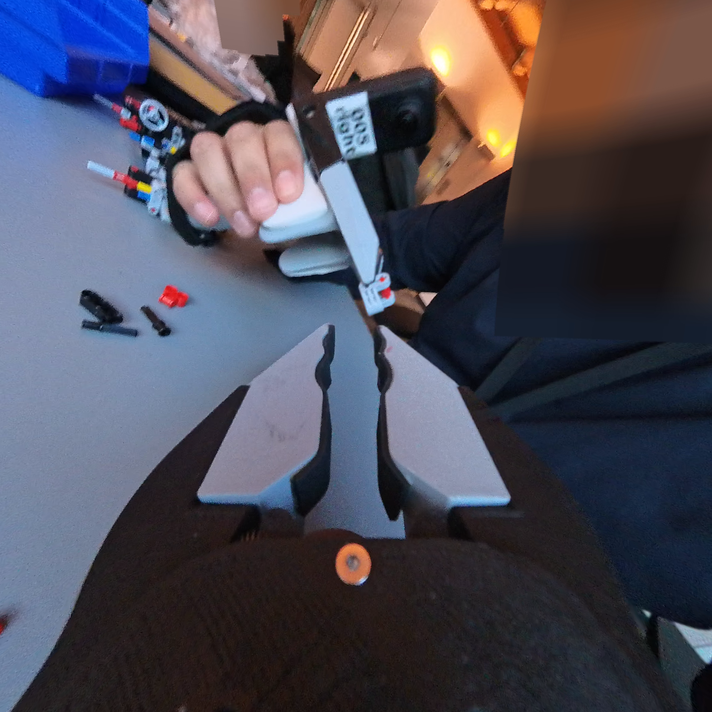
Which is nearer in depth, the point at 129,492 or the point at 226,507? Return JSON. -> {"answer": "point at 226,507"}
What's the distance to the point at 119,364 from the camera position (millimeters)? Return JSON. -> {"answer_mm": 158}
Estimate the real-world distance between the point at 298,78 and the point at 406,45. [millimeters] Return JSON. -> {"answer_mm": 3089}
